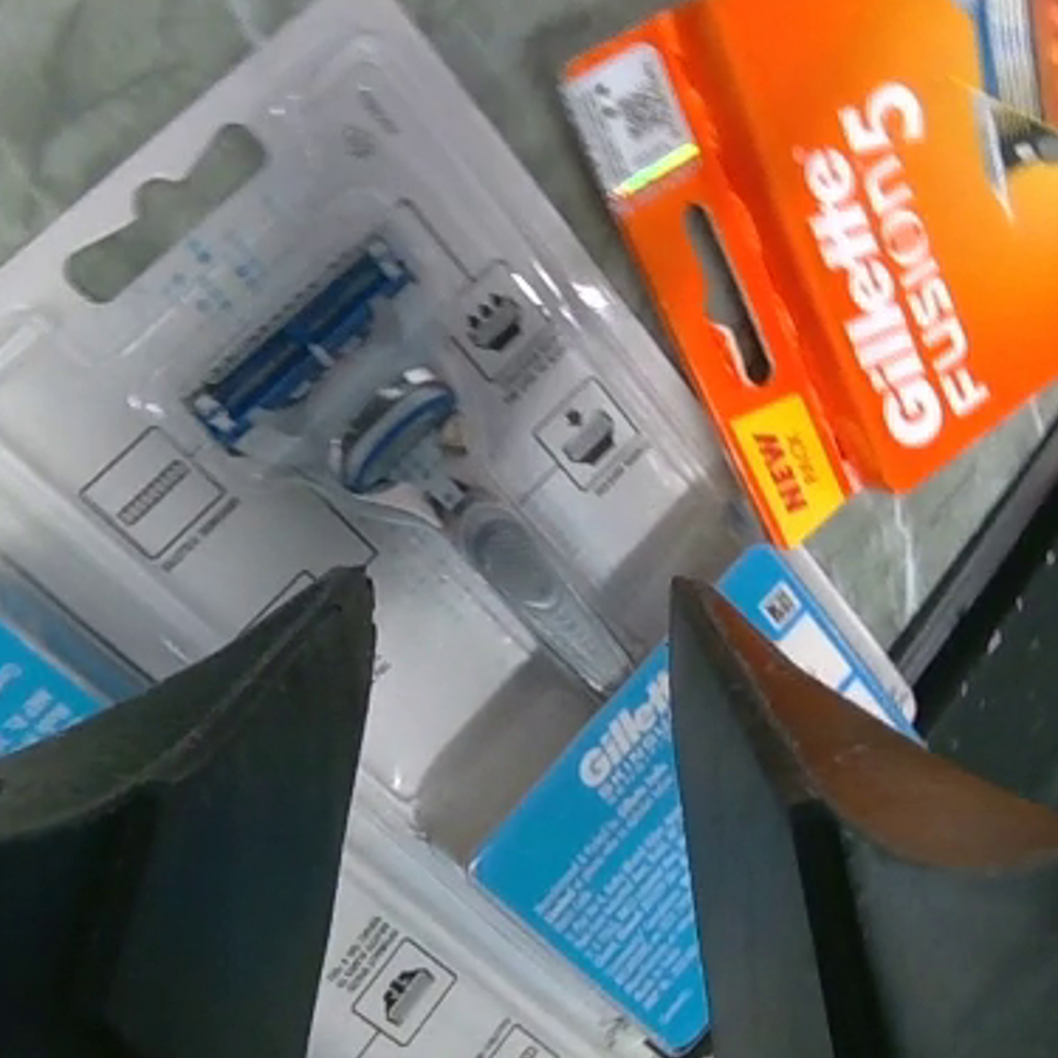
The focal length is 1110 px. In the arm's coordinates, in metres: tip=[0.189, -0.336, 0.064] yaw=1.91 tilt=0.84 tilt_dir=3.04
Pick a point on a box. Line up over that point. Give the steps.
Box: at (977, 119)
Where the gripper would land: (413, 531)
Offset right in the picture ≈ 0.105 m
Offset up in the picture ≈ 0.074 m
Picture right, in the arm's axes = (cos(yaw), sin(yaw)) = (cos(1.91), sin(1.91)) = (-0.333, 0.943)
Picture up, in the arm's axes = (-sin(yaw), cos(yaw)) = (-0.943, -0.333)
Move = offset right · picture right + offset up · picture up = 0.105 · (-0.333, 0.943) + 0.074 · (-0.943, -0.333) = (-0.105, 0.074) m
New position = tip + move = (0.189, -0.336) + (-0.105, 0.074) = (0.084, -0.262) m
Distance to move = √((-0.105)² + 0.074²) = 0.128 m
Lined up before moving (within 0.02 m)? 0.128 ≥ 0.02, so no
